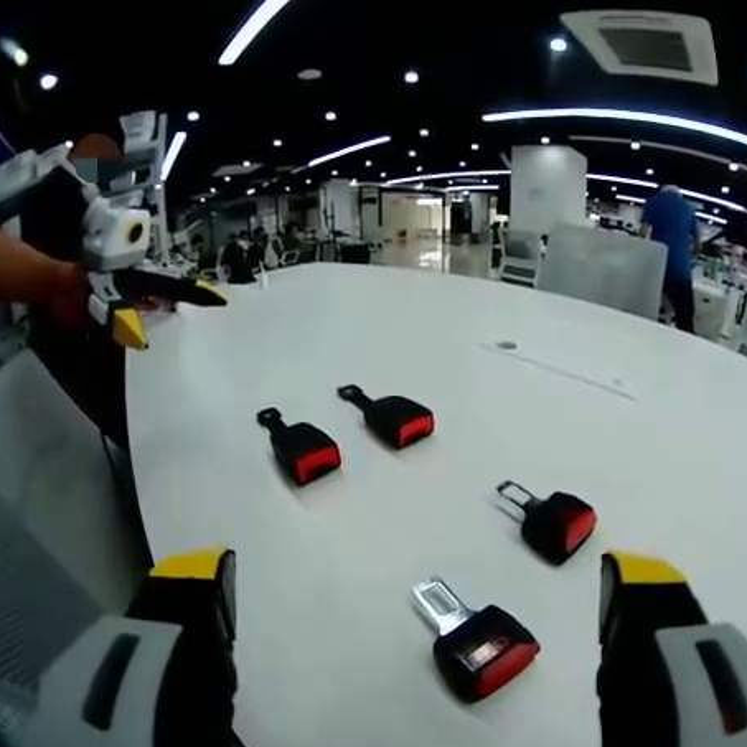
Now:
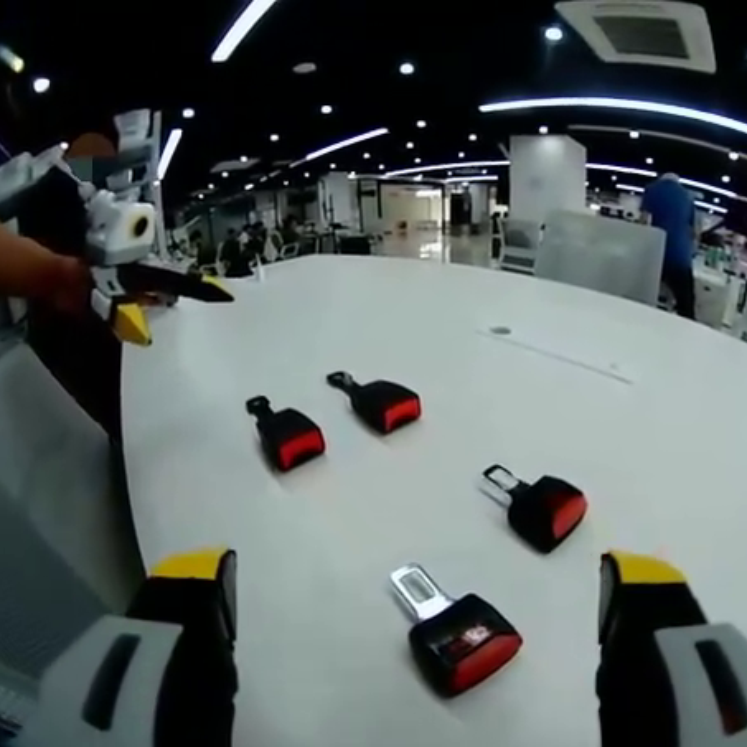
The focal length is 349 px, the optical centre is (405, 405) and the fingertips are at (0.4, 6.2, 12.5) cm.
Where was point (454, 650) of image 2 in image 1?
[478, 658]
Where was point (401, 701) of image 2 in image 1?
[423, 707]
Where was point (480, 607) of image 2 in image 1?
[501, 618]
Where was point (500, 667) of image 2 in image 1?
[518, 673]
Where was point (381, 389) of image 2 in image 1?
[395, 405]
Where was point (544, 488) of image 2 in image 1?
[557, 504]
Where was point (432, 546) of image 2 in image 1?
[449, 558]
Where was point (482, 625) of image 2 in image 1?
[503, 635]
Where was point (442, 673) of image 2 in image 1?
[467, 680]
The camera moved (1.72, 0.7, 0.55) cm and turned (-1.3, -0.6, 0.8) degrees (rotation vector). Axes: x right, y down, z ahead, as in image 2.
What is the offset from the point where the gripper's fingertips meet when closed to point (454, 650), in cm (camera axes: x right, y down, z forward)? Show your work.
In image 1: (478, 658)
Lens distortion: too large to triangulate
Depth by eye ≈ 14.0 cm
Right of the camera ≈ 2.4 cm
Down from the camera ≈ 12.2 cm
Offset = (right, down, depth) − fingertips = (2.4, 12.2, 14.0) − (0.4, 6.2, 12.5) = (2.0, 6.0, 1.5) cm
Between the fingers? no
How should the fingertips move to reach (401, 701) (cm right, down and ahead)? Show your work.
In image 1: (423, 707)
Lens distortion: too large to triangulate
Depth by eye ≈ 13.6 cm
Right of the camera ≈ -0.2 cm
Down from the camera ≈ 15.9 cm
Offset = (right, down, depth) − fingertips = (-0.2, 15.9, 13.6) − (0.4, 6.2, 12.5) = (-0.6, 9.7, 1.1) cm
Between the fingers? no
